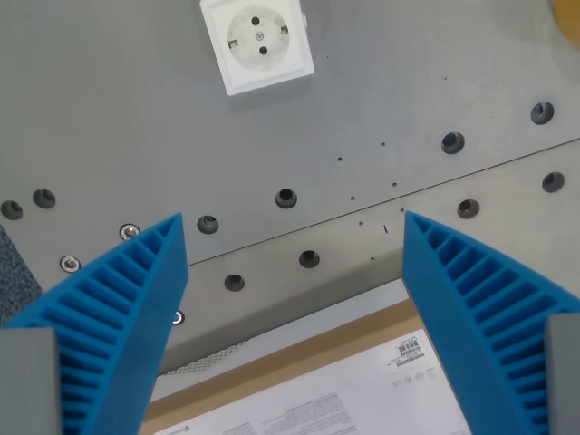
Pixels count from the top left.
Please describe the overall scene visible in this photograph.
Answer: The view looks down on a grey surface with rows of round holes and a seam running diagonally across it. A white square fixture lies near the top, and a package with a white printed label lies near the bottom. Two blue ribbed gripper fingers reach in from the lower left and lower right.
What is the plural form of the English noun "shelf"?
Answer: Shelves.
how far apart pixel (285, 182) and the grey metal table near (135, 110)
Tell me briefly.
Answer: About 12.9 centimetres apart.
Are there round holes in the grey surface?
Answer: Yes, there are several.
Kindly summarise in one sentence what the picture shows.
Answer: The picture shows a gripper with two blue ribbed fingers above a grey perforated surface, with a few objects lying around it.
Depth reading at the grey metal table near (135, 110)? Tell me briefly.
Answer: Depth: 42.2 centimetres.
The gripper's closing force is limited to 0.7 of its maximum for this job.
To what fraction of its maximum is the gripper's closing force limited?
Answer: The closing force is limited to 0.7 of its maximum.
